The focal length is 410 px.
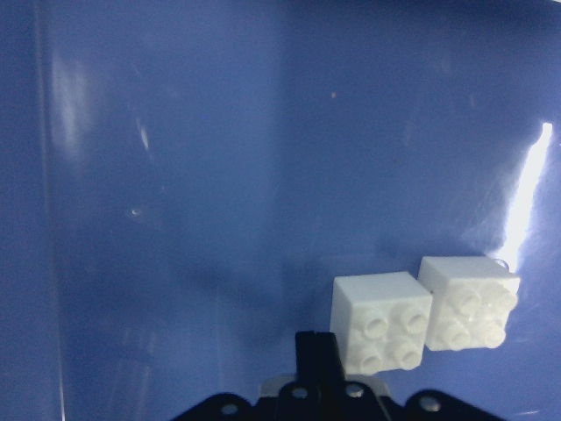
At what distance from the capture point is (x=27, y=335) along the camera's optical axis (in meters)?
0.14

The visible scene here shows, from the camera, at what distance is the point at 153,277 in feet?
0.47

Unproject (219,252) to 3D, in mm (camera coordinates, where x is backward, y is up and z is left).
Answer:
(-145, -14, 23)

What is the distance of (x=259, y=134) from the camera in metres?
0.13

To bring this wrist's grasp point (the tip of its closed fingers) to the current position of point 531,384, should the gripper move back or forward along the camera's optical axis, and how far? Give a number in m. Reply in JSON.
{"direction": "forward", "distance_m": 0.048}

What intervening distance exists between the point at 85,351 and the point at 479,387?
0.18m

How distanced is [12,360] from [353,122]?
144 mm

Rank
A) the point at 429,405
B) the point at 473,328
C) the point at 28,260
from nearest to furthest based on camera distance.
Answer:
the point at 429,405 < the point at 28,260 < the point at 473,328

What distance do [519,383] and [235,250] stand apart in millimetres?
167

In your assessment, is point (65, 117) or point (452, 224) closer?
point (65, 117)

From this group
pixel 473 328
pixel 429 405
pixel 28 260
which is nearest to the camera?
pixel 429 405

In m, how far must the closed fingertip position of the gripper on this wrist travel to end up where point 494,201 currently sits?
0.10

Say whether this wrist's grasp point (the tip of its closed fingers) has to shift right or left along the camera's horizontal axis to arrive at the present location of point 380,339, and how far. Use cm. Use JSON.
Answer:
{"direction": "right", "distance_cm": 2.3}

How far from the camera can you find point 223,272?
0.15 meters

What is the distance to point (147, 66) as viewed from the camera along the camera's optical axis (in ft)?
0.39

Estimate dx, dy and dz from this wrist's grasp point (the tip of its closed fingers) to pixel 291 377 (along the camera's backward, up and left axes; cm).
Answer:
(2.7, 0.3, 1.0)

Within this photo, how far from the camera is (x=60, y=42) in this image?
0.11 metres

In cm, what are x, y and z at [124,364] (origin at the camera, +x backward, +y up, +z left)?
(-15.2, -5.7, 5.9)

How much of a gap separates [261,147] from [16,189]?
7.6 cm

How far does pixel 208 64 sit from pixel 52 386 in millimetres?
127

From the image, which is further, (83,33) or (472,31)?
(472,31)

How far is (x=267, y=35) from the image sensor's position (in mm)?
124

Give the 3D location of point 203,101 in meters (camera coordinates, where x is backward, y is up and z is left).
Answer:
(-0.126, 0.034, 0.025)

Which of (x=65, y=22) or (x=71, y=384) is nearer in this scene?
(x=65, y=22)

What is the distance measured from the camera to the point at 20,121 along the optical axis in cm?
11.7

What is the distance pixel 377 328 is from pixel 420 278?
0.03 meters

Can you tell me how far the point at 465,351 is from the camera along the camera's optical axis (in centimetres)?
19.0
